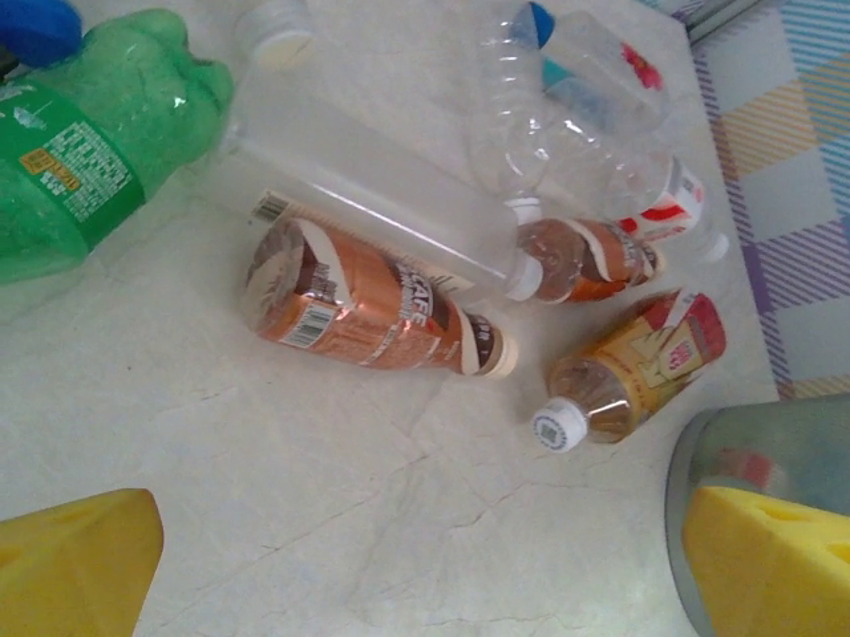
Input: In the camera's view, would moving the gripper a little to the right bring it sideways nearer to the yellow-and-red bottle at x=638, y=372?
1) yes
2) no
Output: 1)
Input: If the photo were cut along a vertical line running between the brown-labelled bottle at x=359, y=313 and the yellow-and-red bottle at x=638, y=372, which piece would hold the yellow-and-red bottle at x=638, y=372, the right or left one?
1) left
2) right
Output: 2)
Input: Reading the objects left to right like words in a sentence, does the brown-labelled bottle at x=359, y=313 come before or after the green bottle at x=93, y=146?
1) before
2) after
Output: 2)
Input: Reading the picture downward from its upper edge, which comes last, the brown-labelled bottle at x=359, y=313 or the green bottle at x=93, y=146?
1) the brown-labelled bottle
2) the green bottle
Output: 1)
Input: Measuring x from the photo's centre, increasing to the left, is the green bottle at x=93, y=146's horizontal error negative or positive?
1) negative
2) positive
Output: 2)
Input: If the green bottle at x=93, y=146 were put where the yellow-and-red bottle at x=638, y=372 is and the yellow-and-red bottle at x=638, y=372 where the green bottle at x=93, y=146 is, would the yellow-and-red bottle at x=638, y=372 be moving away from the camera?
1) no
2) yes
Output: 1)
